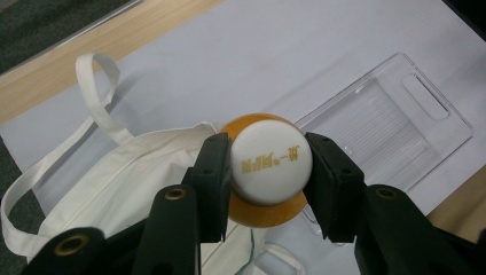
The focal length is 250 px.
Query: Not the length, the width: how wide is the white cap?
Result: 3cm
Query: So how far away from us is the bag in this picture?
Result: 32cm
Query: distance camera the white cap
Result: 9cm
